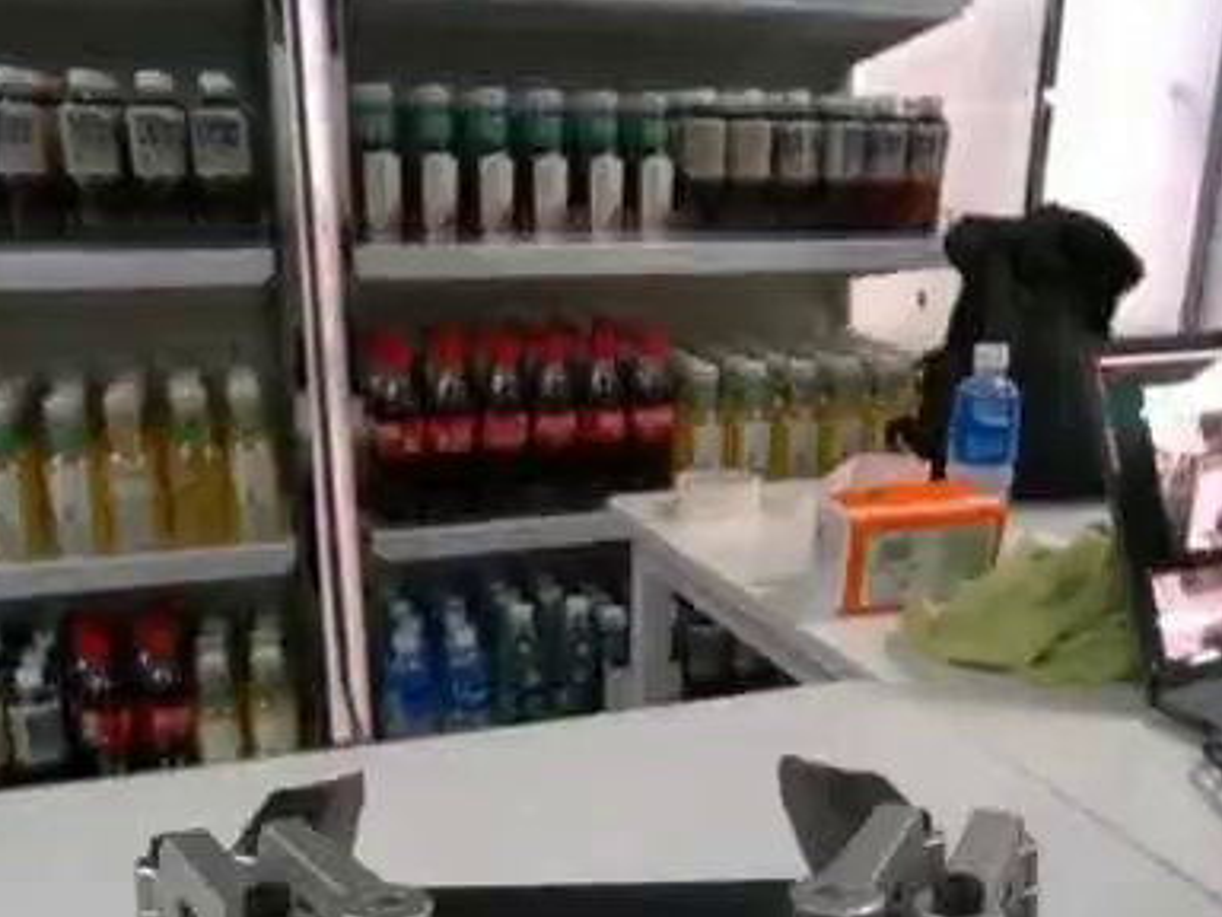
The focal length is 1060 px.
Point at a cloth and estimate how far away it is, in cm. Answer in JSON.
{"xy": [1032, 622], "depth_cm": 74.8}
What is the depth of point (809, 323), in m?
1.857
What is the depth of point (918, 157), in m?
1.500
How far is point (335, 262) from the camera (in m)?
1.153
